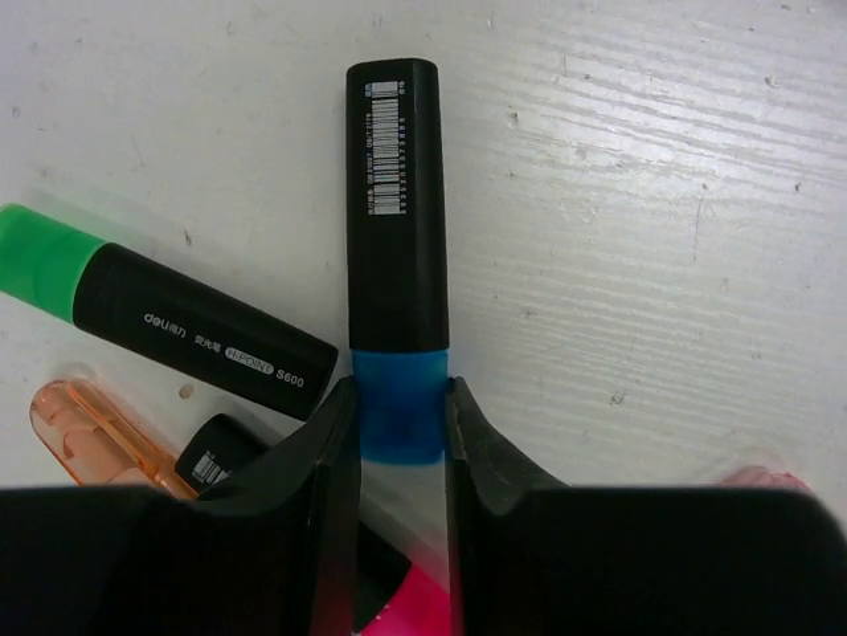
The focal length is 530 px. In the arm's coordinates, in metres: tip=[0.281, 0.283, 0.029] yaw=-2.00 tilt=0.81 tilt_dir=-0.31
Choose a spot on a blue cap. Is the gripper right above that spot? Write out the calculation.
Blue cap: at (401, 384)
Where the gripper would land: (407, 389)
Offset right in the picture ~ 0.001 m
Offset up in the picture ~ 0.004 m
Picture right, in the arm's axes = (cos(yaw), sin(yaw)) = (cos(-2.00), sin(-2.00)) = (-0.416, -0.909)
Picture up, in the arm's axes = (-sin(yaw), cos(yaw)) = (0.909, -0.416)
Move = offset right * picture right + offset up * picture up = 0.001 * (-0.416, -0.909) + 0.004 * (0.909, -0.416) = (0.003, -0.003) m
New position = tip + move = (0.281, 0.283) + (0.003, -0.003) = (0.284, 0.280) m
Length of the move = sqrt(0.003**2 + (-0.003)**2) = 0.004 m
Lined up (within 0.02 m)? 0.004 < 0.02, so yes
